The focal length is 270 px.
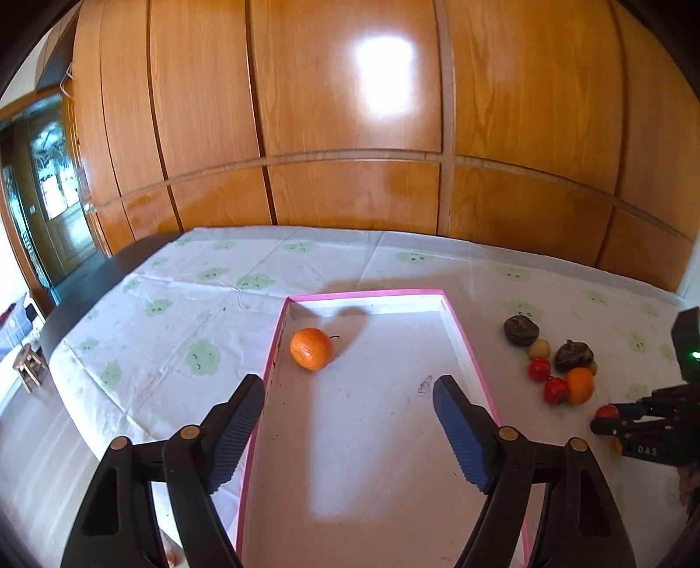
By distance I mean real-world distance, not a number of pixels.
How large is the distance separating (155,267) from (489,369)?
26.10 inches

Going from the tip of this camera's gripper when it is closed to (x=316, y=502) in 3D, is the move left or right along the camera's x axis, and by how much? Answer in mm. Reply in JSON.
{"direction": "left", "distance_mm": 23}

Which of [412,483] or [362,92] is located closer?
[412,483]

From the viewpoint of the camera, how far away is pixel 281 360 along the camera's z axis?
263mm

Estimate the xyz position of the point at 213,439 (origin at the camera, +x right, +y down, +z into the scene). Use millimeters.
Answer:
(-41, 41, 68)

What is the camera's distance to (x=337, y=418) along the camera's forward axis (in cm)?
21.6

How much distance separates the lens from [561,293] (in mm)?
336

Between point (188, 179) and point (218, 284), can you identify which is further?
point (188, 179)

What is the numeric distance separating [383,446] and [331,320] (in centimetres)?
16.3

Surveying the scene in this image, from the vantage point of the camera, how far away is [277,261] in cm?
44.3

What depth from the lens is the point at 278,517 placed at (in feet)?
0.480

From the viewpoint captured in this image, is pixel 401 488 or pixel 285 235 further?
pixel 285 235

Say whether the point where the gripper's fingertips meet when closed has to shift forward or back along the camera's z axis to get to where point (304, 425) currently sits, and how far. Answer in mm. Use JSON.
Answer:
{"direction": "forward", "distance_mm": 81}

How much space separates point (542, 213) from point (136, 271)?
915mm

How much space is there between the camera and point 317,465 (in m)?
0.182

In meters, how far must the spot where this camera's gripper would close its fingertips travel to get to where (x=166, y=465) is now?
0.094

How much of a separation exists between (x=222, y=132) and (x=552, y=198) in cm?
72.6

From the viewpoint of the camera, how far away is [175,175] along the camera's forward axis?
597 mm

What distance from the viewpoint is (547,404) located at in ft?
0.668

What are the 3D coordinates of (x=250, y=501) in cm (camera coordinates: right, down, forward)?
(-6.9, 14.0, 14.3)

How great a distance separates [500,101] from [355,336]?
46.0 cm

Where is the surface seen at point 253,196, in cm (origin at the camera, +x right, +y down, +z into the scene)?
(-22.8, -25.9, 58.1)

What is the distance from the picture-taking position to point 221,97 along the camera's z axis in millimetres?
426

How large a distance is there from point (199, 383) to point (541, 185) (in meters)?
0.620

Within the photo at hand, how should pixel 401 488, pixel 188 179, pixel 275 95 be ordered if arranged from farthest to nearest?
pixel 188 179 → pixel 275 95 → pixel 401 488

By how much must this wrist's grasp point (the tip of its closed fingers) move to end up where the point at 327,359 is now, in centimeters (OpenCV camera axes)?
(-1.8, 1.7, 11.5)

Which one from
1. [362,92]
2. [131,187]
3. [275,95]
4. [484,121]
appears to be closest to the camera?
[484,121]
